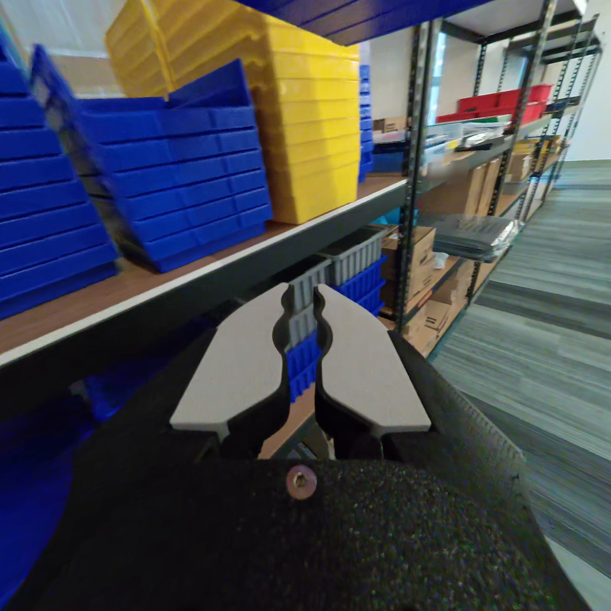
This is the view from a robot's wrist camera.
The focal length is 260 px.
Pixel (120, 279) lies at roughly 365mm from the camera.
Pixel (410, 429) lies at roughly 63mm from the camera.
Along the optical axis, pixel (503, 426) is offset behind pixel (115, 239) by 809mm.
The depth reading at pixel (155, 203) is 309mm.
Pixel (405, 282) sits 911mm from the camera.
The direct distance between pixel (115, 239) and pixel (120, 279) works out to 118mm.
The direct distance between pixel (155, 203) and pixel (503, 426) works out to 1640mm.
